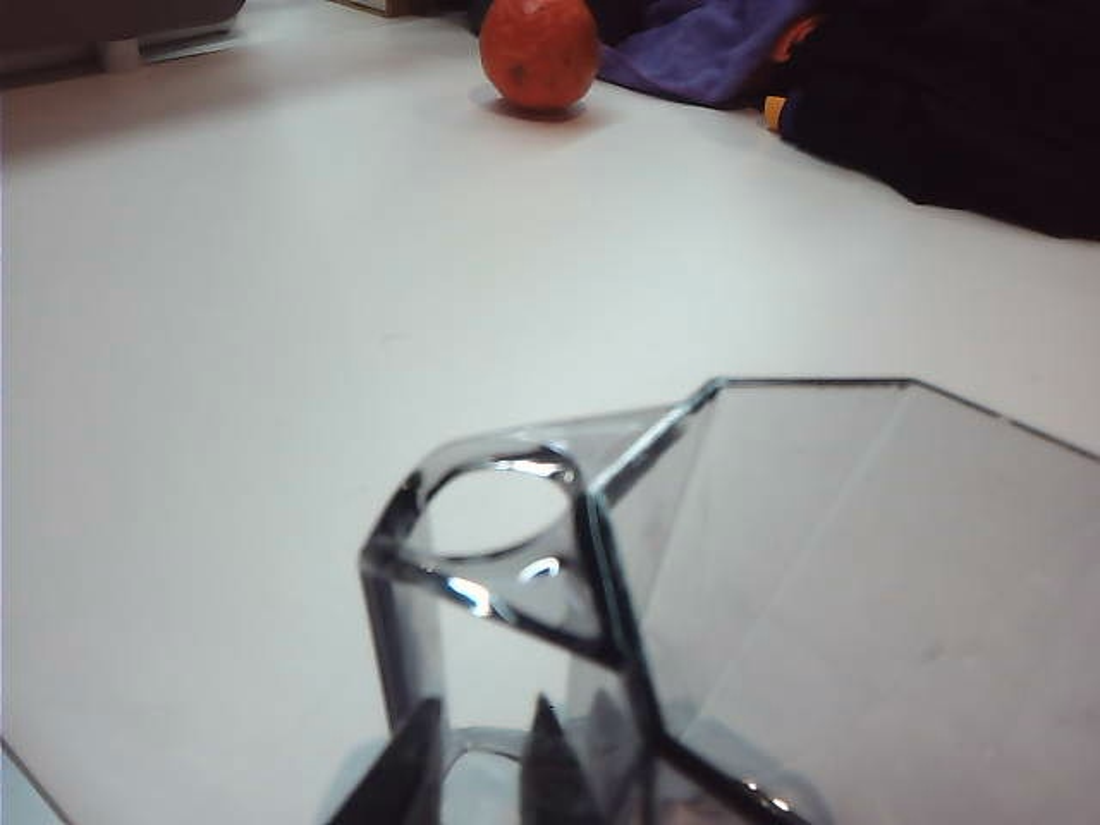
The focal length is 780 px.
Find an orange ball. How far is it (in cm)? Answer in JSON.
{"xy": [538, 55], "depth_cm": 48.5}
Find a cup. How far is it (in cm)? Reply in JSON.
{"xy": [825, 586], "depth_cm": 22.3}
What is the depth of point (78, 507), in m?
0.214
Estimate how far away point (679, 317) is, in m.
0.332
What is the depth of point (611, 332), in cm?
31.7
